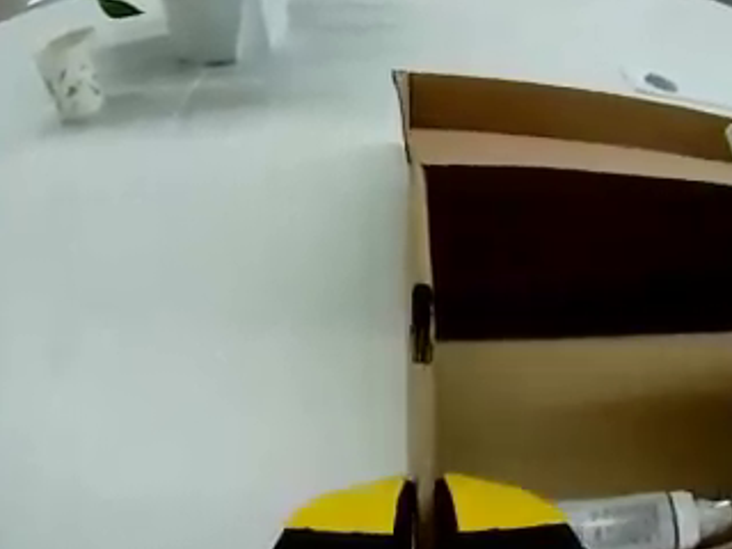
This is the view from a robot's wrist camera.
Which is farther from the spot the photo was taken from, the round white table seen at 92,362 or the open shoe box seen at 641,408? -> the round white table
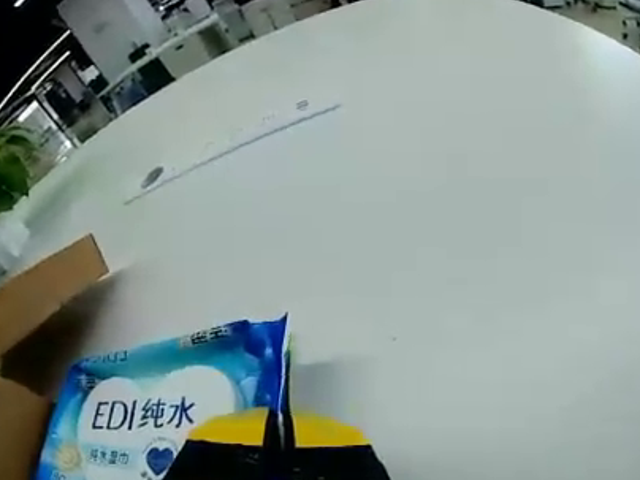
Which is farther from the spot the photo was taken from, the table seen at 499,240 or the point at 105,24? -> the point at 105,24
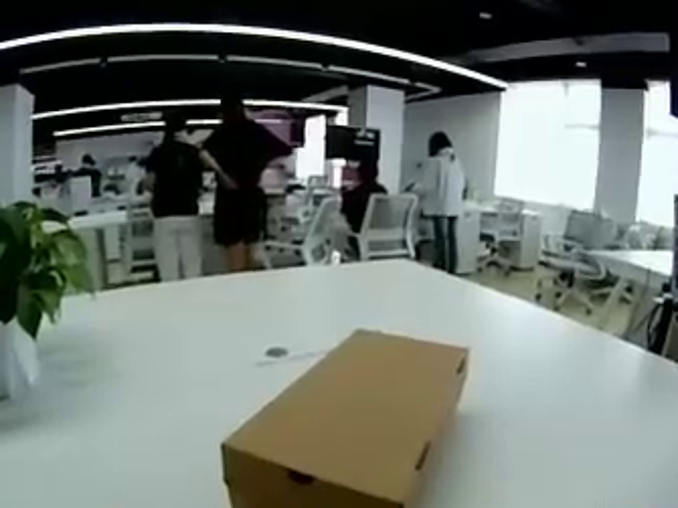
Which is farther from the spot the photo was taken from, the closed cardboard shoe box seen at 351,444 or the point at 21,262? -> the point at 21,262
